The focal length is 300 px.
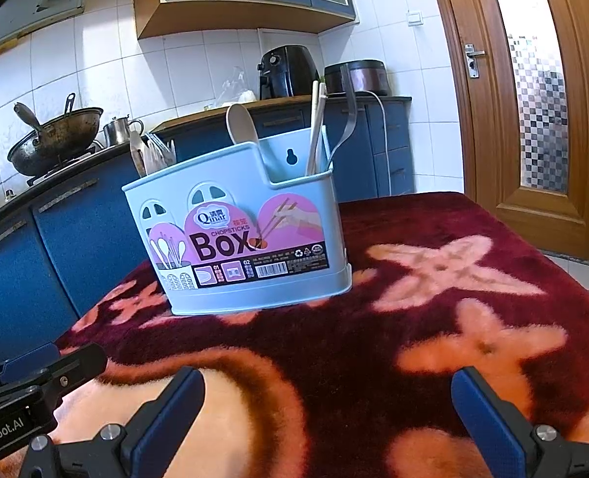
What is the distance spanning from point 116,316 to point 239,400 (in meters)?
0.249

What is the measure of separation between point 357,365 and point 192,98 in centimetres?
134.0

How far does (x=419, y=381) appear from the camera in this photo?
13.6 centimetres

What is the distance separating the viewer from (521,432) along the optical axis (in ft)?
0.167

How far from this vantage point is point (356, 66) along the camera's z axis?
4.142ft

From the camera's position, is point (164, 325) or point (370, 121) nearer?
point (164, 325)

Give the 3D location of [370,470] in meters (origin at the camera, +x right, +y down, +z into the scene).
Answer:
(0.031, 0.098, 0.097)

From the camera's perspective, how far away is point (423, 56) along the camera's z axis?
4.044 ft

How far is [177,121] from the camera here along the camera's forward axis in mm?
667

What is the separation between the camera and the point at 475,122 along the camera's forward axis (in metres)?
1.190

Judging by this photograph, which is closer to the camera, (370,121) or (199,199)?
(199,199)

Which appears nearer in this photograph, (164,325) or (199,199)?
(199,199)

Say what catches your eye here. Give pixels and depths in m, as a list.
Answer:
- light-blue utensil box [243, 233]: 0.239 m
- pale spoon [241, 124]: 0.253 m
- red-and-orange flowered blanket [424, 375]: 0.139 m
- wooden door [541, 91]: 0.885 m

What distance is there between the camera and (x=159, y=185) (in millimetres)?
237

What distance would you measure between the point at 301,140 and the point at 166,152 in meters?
0.138

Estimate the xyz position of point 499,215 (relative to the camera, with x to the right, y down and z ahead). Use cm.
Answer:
(102.4, -15.5, 126.8)

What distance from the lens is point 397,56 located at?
1332mm

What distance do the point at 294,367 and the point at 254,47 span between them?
1.601m
